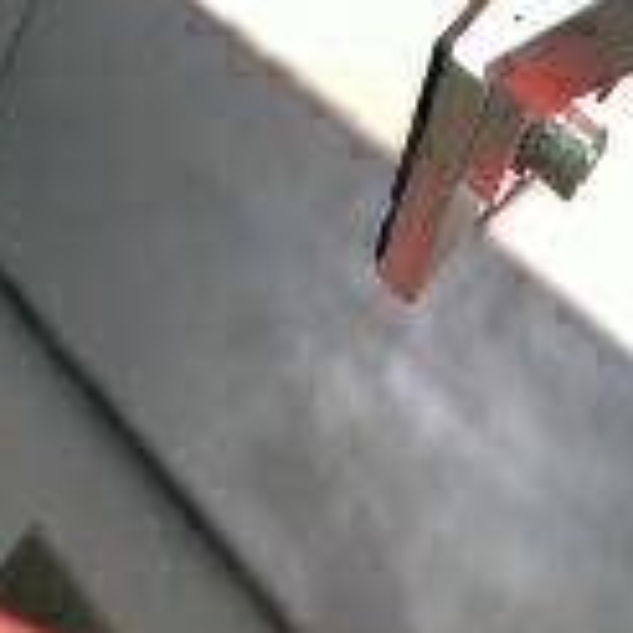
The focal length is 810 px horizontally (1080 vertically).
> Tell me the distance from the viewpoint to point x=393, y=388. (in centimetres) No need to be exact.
44 cm
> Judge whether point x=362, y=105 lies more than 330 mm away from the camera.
yes
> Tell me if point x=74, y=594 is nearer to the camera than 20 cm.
no
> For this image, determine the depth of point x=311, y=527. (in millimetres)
410 mm
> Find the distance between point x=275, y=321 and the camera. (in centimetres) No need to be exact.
45 cm
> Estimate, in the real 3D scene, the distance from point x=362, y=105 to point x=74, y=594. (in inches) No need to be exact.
15 in
